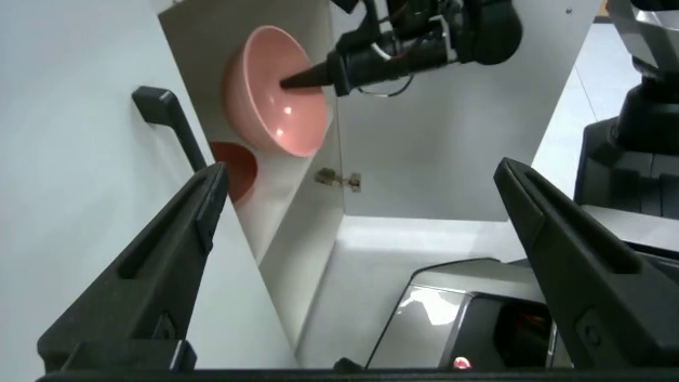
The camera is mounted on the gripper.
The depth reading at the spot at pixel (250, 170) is 53.1 cm.
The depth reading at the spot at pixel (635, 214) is 38.9 cm.
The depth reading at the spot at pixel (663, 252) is 35.1 cm.
